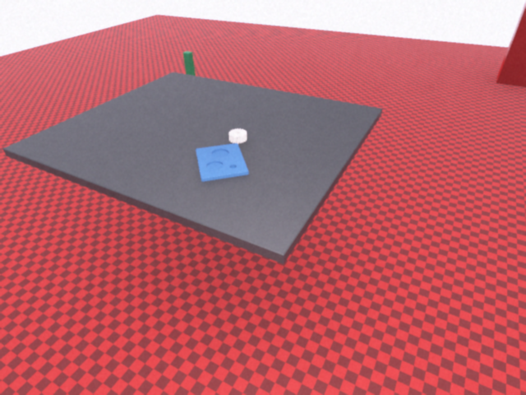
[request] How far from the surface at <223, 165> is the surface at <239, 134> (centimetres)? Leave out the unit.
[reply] 16.0
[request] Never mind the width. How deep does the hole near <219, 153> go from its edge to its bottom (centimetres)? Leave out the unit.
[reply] 0.7
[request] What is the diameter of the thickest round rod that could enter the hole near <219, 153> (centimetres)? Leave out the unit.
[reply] 5.1
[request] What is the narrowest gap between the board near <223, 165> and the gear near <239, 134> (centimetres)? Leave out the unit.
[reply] 1.4
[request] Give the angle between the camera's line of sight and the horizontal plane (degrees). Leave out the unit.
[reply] 37
